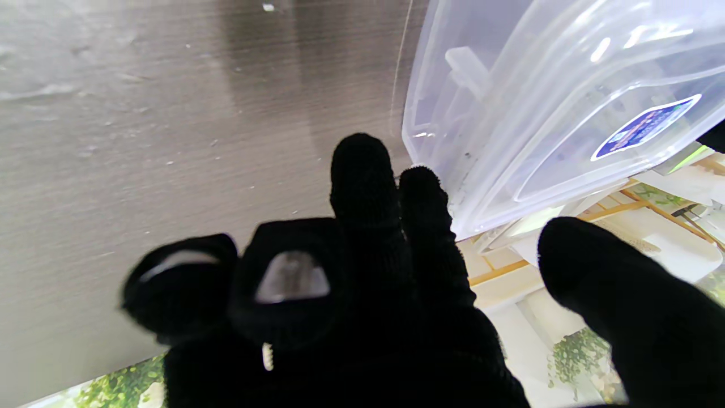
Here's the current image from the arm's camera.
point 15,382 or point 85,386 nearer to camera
point 15,382

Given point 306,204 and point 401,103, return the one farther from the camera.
point 306,204

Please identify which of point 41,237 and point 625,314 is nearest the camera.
point 625,314

